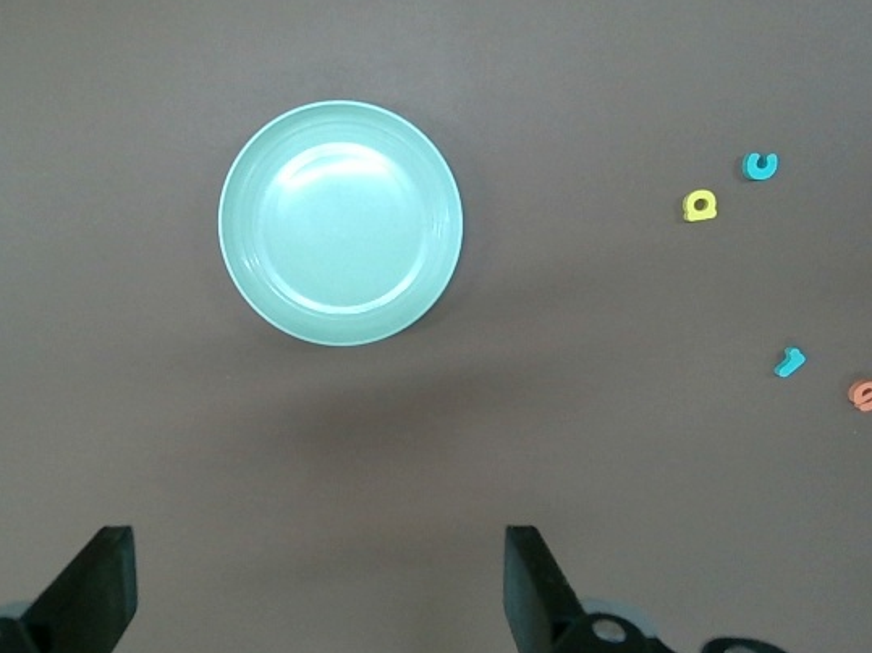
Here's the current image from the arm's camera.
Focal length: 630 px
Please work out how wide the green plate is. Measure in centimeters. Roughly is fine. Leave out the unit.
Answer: 20
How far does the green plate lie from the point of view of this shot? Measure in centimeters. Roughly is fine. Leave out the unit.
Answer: 52
